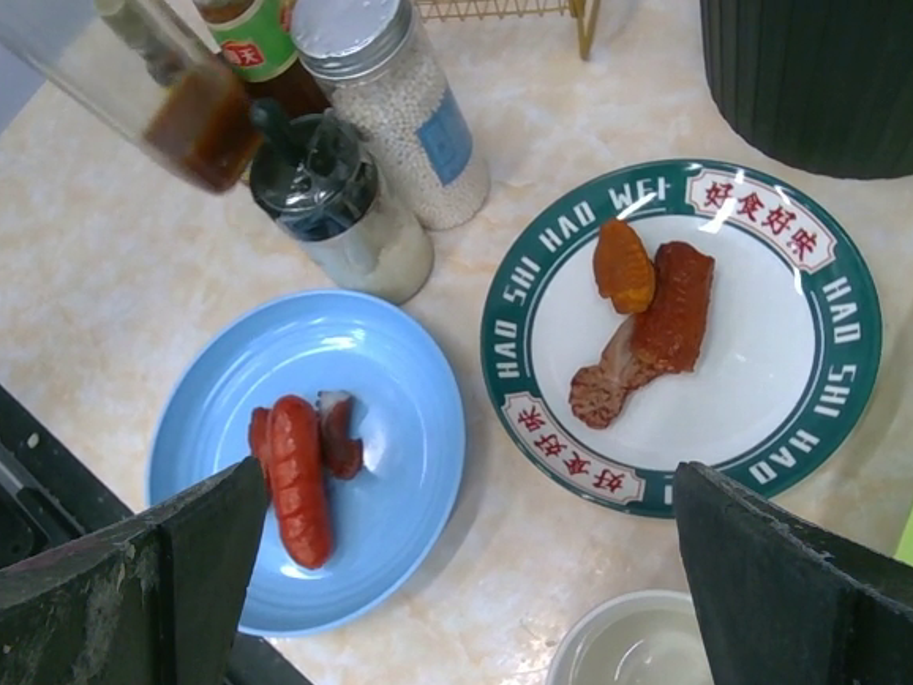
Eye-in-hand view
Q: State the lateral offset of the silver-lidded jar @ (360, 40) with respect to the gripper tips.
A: Just about 5.1 cm to the left.
